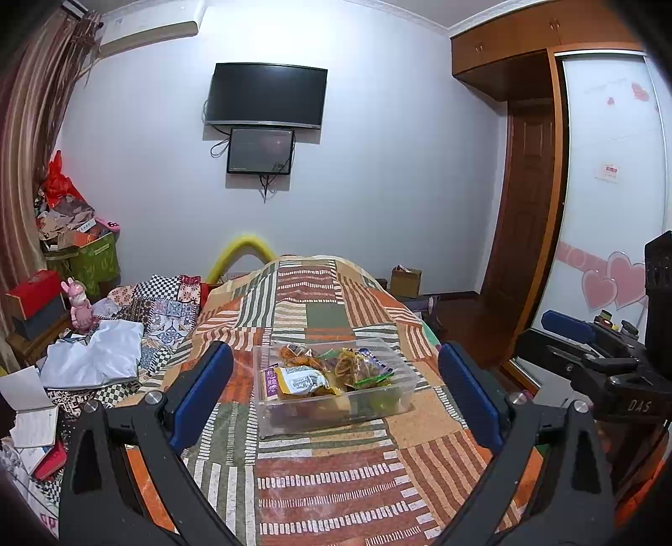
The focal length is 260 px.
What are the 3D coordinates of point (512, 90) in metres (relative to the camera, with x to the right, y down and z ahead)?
(1.493, -1.545, 1.399)

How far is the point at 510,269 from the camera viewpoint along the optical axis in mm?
1927

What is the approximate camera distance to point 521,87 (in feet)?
4.184

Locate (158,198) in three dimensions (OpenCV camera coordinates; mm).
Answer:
(-1178, -479, 1352)

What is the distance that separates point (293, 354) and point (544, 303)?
141.2 centimetres

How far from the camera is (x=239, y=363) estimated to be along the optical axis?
48.3cm

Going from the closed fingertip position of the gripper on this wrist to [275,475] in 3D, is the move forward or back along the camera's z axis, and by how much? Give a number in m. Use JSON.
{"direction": "forward", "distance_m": 0.121}

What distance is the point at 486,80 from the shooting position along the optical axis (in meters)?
1.424

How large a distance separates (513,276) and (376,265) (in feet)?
4.103

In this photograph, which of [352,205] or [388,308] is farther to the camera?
[352,205]

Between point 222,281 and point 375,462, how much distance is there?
161.0 centimetres

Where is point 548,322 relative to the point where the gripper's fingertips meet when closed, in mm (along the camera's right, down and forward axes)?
(197, 13, 46)

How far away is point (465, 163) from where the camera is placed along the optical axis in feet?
6.147

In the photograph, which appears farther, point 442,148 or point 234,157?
point 442,148

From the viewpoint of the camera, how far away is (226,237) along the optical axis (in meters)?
1.582

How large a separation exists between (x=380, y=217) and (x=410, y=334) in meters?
1.300

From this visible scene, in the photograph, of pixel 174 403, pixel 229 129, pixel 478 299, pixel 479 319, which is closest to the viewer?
pixel 174 403

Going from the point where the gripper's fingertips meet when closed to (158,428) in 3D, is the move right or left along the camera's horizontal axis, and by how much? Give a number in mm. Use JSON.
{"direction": "left", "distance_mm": 55}

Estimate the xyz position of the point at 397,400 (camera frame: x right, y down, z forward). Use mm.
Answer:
(97, 209, 372)

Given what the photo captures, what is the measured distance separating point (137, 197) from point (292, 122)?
1.146 metres

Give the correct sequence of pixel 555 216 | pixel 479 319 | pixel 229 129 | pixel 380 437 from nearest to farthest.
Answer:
pixel 380 437 → pixel 555 216 → pixel 229 129 → pixel 479 319

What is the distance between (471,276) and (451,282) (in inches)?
10.51

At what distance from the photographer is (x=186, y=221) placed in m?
1.466

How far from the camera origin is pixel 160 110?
3.749ft

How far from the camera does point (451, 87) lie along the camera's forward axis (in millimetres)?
1601

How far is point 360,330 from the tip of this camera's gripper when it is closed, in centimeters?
51.4

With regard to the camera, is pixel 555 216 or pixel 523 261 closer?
pixel 555 216
